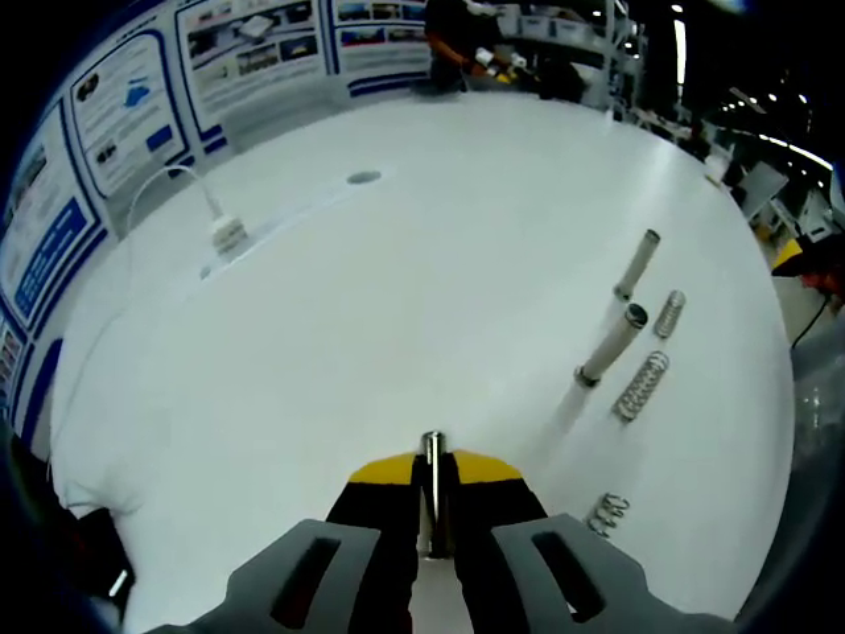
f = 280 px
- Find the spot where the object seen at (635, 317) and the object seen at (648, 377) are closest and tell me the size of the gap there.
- 17 millimetres
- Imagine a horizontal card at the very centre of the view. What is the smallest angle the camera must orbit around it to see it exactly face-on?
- 38°
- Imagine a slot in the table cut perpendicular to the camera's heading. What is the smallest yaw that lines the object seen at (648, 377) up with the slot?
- 32°
